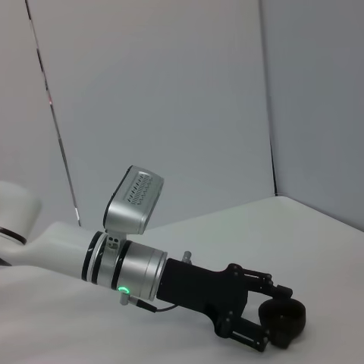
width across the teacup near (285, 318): 4.6 cm.
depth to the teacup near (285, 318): 49.4 cm.
